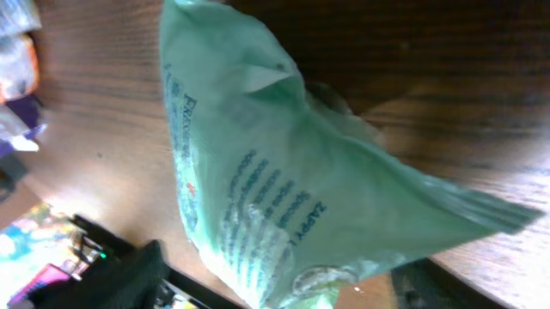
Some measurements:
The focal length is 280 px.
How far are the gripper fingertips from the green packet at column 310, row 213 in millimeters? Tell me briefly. My estimate: 50 mm.
